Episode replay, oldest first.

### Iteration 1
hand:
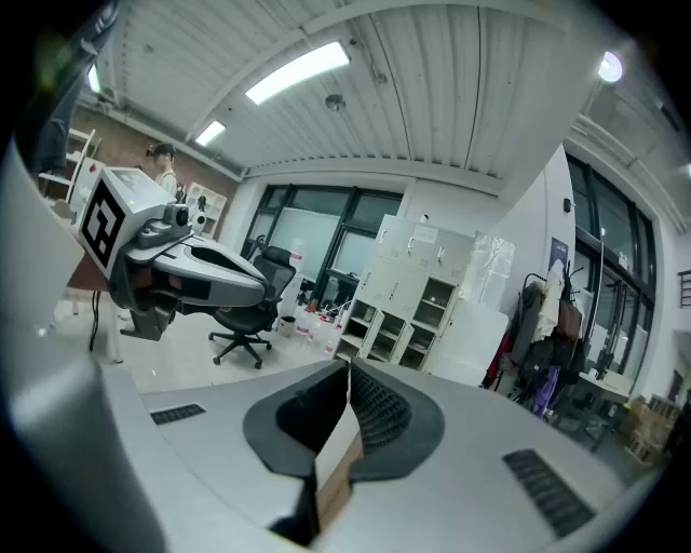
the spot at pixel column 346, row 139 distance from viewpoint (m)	2.08
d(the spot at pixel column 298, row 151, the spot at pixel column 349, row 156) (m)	1.09
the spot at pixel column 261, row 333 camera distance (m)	2.07

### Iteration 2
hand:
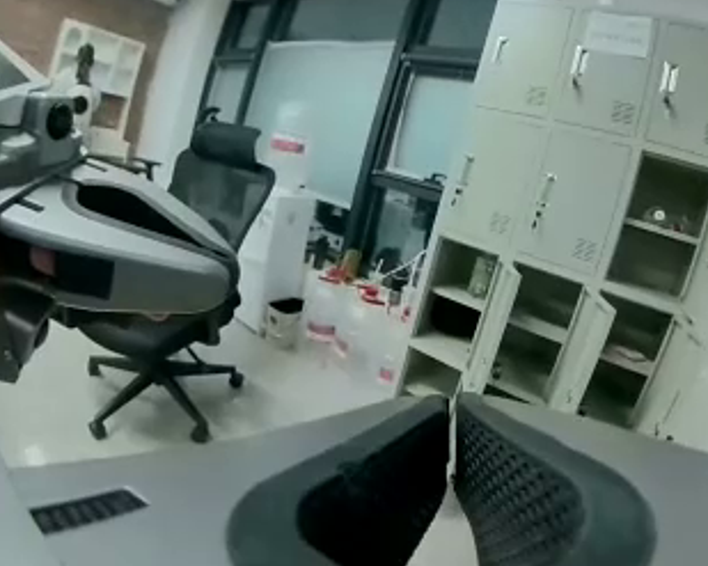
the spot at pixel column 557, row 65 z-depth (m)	0.87
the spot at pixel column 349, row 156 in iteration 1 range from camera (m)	2.43
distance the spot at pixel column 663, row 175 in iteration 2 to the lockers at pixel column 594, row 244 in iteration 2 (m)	0.39
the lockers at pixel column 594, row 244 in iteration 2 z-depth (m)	0.90
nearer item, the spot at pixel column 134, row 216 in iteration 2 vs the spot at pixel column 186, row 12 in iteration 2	spot at pixel column 134, row 216 in iteration 2
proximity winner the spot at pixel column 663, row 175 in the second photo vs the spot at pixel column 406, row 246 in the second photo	spot at pixel column 663, row 175 in the second photo
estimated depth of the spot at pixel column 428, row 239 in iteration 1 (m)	1.48
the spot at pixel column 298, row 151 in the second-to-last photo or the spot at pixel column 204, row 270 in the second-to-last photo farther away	spot at pixel column 298, row 151 in the second-to-last photo
